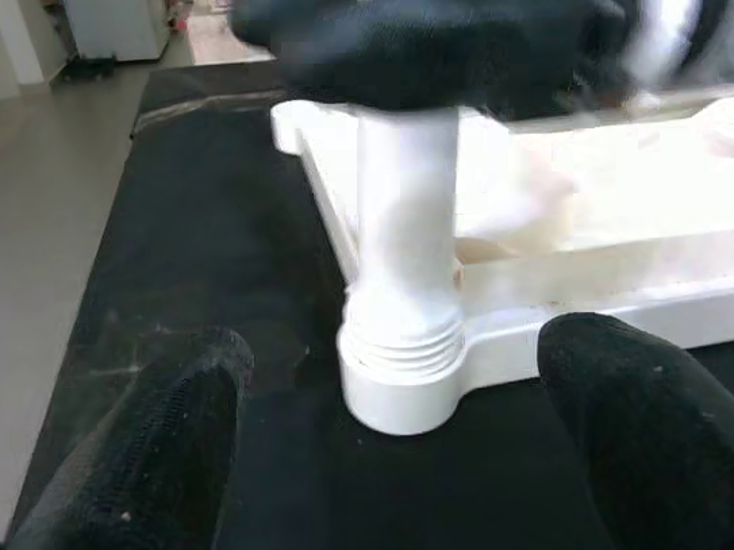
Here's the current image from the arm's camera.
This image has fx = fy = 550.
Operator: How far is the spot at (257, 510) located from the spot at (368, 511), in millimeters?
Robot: 43 mm
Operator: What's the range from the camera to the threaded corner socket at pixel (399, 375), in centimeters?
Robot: 22.7 cm
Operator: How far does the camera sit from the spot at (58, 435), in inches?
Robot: 9.6 in
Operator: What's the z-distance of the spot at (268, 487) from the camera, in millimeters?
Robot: 219 mm
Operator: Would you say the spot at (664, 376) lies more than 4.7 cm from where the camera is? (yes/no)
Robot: yes
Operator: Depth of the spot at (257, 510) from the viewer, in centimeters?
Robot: 21.1 cm
